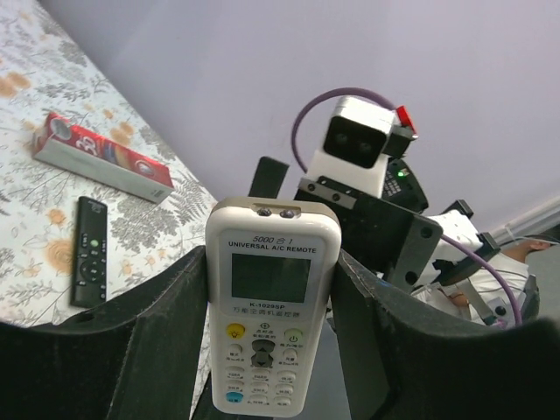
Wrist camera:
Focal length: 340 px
Next: the slim black remote seen at [90, 249] or the remote control seen at [269, 306], which is closer to the camera?
=> The remote control
Guess the length of the red box seen at [101, 157].
=> 0.20 m
The red box seen at [101, 157] — depth?
=> 0.48 m
